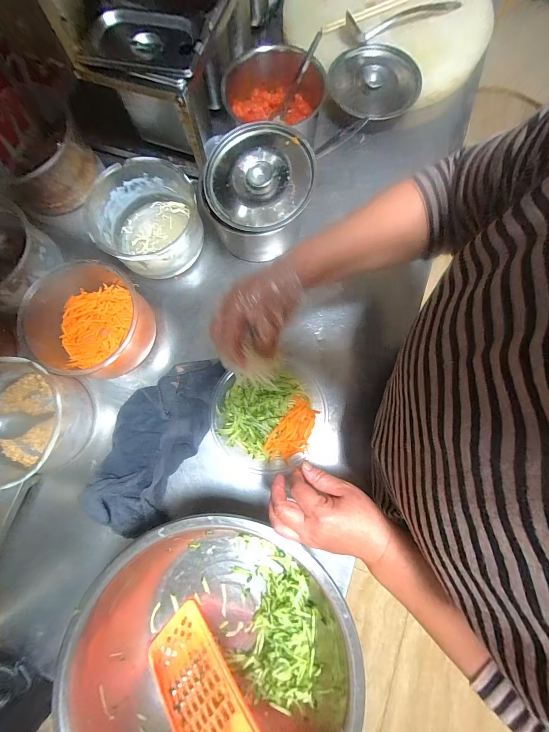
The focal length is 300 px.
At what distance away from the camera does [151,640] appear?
43.8 cm

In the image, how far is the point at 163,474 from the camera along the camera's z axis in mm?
468

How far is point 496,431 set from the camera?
0.606 feet

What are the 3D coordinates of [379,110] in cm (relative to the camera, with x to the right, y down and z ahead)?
(19.7, -48.1, 55.7)

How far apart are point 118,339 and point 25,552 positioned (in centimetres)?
43.1

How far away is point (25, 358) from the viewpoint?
1.360 feet

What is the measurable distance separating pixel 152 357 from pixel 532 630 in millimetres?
526

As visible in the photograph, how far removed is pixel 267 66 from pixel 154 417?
2.132 ft

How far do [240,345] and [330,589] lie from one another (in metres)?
0.297

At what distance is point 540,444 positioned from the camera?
162 mm

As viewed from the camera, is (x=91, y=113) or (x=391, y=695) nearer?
(x=91, y=113)

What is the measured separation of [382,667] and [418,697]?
183mm

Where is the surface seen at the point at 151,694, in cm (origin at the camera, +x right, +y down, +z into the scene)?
(-17.1, 45.7, 41.1)

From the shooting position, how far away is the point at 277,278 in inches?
11.50

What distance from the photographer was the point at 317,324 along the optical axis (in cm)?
51.5

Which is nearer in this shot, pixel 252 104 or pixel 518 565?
pixel 518 565

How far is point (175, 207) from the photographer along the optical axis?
56.0 centimetres

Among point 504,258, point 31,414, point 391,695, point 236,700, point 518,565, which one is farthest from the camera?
point 391,695

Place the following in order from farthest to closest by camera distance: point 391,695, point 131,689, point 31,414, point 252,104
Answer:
point 391,695 > point 252,104 > point 31,414 > point 131,689

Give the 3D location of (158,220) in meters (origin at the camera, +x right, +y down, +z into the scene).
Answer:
(-0.220, -0.275, 0.560)

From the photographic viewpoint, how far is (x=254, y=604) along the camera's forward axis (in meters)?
0.448

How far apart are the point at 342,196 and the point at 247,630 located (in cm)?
75.3

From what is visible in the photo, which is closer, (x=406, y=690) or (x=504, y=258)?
(x=504, y=258)
